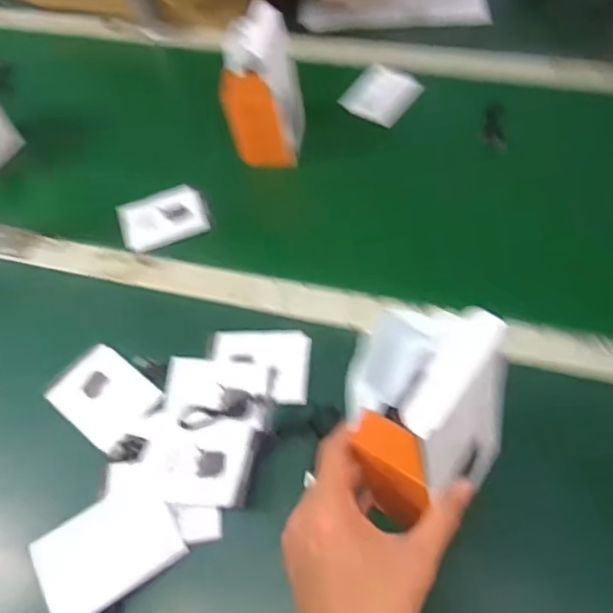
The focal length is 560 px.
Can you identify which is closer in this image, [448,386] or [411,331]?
[448,386]

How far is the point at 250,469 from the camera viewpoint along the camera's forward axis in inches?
20.42

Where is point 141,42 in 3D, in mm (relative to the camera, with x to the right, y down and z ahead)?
(-269, -439, 899)

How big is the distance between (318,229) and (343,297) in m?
0.237

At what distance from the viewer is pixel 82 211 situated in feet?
2.500

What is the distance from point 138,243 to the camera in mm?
696

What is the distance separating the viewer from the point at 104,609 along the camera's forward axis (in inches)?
19.44

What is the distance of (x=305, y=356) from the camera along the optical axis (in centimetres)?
58.0

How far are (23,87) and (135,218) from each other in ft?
1.335

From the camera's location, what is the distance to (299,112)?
28.46 inches

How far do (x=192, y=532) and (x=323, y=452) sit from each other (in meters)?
0.182

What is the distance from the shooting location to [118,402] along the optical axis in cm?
58.0

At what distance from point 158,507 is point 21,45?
82.2 centimetres

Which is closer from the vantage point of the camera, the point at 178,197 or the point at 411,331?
the point at 411,331

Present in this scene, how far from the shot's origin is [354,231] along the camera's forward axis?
832 millimetres

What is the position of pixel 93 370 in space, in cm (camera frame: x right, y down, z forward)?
(-21.2, 5.8, 60.4)

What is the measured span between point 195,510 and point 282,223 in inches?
16.51

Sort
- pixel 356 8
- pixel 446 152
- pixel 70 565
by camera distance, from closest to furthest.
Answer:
pixel 70 565
pixel 446 152
pixel 356 8

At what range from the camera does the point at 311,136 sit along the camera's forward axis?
775mm

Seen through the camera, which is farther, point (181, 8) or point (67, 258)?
point (181, 8)

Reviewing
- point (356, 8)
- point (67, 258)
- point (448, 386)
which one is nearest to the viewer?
point (448, 386)

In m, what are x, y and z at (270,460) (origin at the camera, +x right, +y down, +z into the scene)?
(-0.028, 0.130, 0.526)
